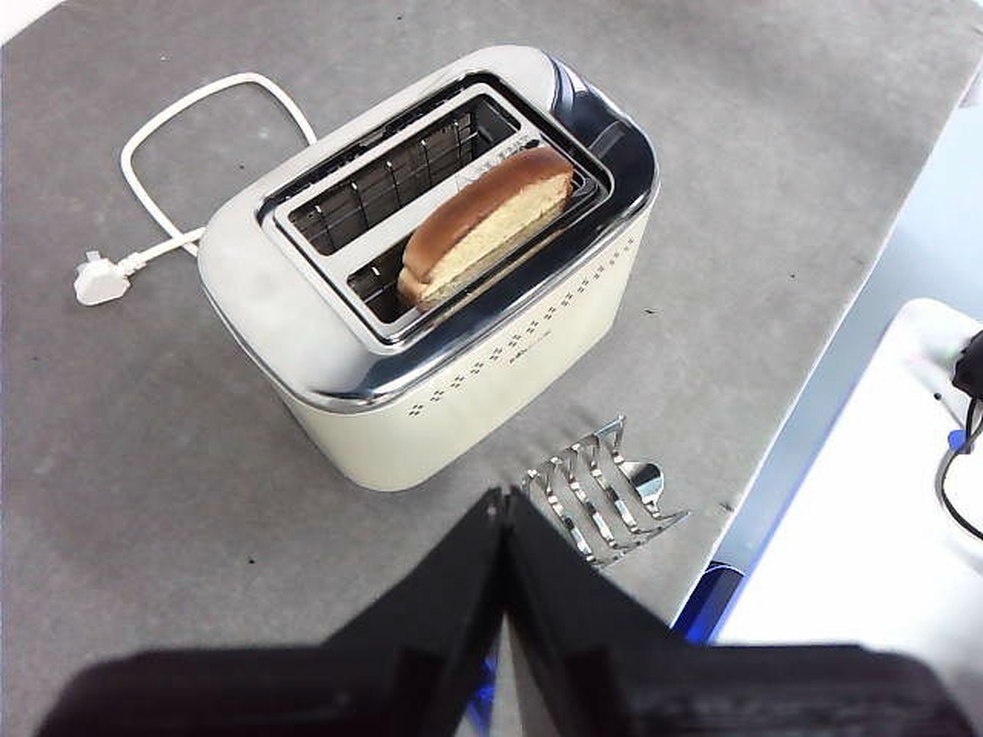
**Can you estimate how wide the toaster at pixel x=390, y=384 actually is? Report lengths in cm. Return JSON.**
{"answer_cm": 25.0}

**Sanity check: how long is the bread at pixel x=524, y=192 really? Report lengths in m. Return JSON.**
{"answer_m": 0.109}

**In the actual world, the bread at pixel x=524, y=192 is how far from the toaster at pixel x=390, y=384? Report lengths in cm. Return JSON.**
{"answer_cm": 11.5}

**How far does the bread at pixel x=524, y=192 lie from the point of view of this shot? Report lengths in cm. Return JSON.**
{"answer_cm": 34.5}

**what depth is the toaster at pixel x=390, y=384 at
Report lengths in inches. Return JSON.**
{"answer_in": 13.1}

